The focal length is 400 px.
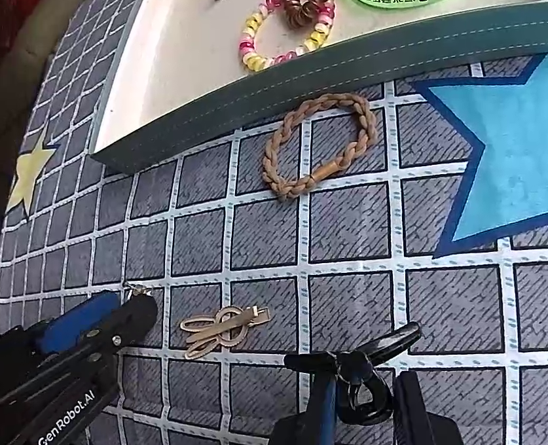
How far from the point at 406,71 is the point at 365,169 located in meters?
0.053

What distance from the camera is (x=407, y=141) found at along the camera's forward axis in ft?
0.554

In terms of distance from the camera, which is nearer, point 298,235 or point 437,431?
point 437,431

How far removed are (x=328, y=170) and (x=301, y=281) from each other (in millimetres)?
50

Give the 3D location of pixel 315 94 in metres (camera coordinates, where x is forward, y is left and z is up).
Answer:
(0.194, -0.019, 0.064)

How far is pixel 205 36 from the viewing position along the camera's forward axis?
0.271 metres

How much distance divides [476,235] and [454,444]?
0.093m

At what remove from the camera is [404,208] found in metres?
0.160

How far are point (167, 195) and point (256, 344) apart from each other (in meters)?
0.110

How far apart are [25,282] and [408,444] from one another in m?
0.375

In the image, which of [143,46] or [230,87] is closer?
[230,87]

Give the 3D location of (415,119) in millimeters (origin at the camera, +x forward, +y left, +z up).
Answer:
(170, -61, 48)

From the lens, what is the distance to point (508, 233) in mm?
135

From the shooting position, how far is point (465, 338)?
0.133 metres

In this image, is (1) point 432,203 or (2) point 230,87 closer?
(1) point 432,203

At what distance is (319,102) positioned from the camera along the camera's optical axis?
0.193m

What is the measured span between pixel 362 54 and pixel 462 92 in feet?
0.158

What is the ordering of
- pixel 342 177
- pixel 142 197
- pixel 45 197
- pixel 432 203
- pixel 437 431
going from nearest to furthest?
1. pixel 437 431
2. pixel 432 203
3. pixel 342 177
4. pixel 142 197
5. pixel 45 197

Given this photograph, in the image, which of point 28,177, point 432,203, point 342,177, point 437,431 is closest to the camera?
point 437,431

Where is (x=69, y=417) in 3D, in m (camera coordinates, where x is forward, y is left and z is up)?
(0.130, 0.084, -0.070)

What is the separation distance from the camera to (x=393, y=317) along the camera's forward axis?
0.150 metres

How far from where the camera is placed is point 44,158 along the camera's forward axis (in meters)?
0.377

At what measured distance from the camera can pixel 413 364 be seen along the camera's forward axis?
140 millimetres
